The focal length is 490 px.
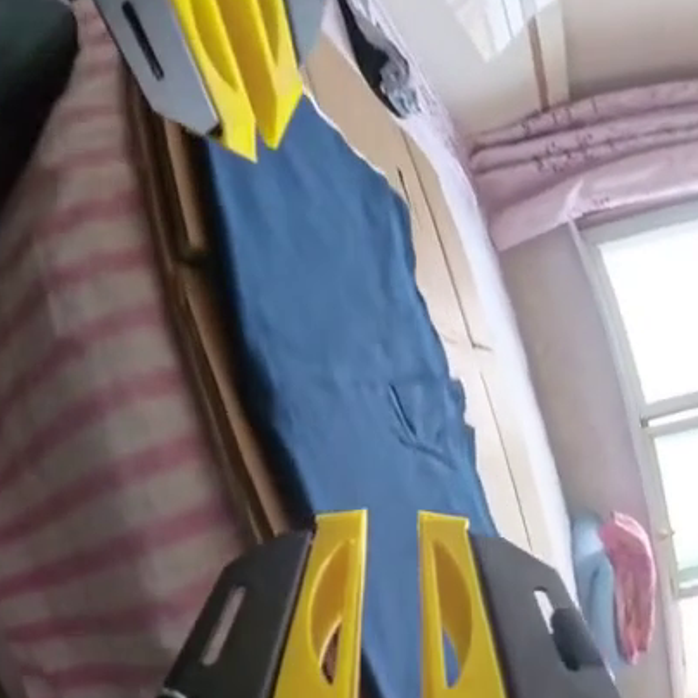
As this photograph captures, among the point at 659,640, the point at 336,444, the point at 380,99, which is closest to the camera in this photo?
the point at 336,444

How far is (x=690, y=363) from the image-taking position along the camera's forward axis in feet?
9.69

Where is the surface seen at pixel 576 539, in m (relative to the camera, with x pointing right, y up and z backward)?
(1.290, -1.003, -2.395)

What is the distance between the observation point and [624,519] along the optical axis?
8.077ft

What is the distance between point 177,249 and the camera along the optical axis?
0.38 meters

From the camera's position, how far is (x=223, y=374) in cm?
36.7

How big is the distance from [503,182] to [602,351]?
123.8 centimetres

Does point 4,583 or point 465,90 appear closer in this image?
point 4,583

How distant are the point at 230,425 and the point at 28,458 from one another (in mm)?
199

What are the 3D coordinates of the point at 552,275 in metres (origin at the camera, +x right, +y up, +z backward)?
(1.293, 0.534, -3.087)

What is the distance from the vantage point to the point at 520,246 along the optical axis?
315.5 centimetres

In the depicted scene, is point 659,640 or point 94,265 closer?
point 94,265

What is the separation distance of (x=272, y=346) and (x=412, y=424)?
0.867ft

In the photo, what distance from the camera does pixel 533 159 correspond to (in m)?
2.96

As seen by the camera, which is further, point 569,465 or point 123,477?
point 569,465

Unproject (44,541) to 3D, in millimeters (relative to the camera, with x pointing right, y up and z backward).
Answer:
(-275, -148, -363)

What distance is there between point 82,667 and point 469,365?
1.03 m

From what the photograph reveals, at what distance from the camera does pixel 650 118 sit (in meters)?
2.68

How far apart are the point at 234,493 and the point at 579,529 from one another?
2.72 m

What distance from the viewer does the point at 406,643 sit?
1.336 feet

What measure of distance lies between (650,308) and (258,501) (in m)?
3.52

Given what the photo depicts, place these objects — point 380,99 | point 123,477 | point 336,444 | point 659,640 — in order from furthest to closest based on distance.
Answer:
point 659,640
point 380,99
point 336,444
point 123,477

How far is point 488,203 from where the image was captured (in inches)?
121.07
